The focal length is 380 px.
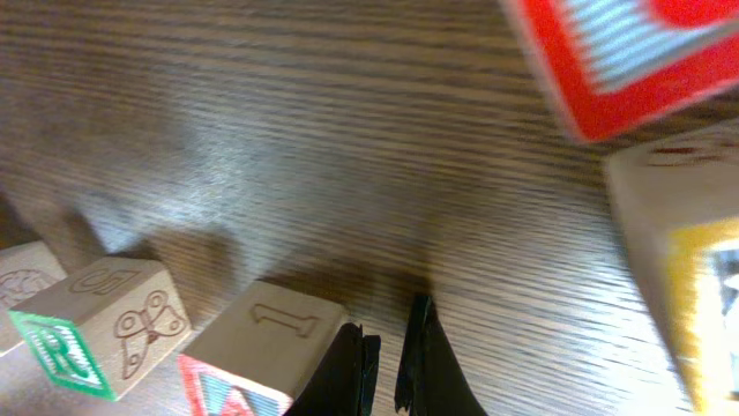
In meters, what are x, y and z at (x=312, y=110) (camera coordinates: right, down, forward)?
(-0.012, -0.021, 0.083)

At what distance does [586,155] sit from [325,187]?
5.5 centimetres

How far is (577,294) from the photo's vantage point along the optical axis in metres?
0.080

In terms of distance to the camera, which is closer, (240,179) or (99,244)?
(240,179)

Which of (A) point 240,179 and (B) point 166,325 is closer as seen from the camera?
(A) point 240,179

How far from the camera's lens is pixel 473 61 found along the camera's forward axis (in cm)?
6.9

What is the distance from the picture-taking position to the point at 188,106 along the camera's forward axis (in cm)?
9.4

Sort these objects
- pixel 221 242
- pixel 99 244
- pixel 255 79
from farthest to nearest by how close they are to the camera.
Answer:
pixel 99 244, pixel 221 242, pixel 255 79

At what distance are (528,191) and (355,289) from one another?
50 millimetres

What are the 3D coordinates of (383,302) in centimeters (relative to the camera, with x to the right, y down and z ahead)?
(0.5, 2.5, 9.9)

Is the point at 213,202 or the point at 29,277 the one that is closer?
the point at 213,202

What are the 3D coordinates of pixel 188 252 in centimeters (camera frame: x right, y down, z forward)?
(-5.6, 1.4, 11.7)

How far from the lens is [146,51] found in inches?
3.61

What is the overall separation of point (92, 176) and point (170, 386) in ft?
0.309

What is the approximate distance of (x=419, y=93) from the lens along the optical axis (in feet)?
0.243

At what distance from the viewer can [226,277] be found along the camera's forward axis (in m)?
0.116

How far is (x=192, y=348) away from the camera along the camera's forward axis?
8.8 cm

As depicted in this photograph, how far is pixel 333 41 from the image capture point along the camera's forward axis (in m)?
0.076

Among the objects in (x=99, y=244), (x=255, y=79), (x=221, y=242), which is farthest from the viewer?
(x=99, y=244)

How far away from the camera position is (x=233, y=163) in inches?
3.80

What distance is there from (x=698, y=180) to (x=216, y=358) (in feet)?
0.307

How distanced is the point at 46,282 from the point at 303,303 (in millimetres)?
110

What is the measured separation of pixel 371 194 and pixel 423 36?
3.5 cm
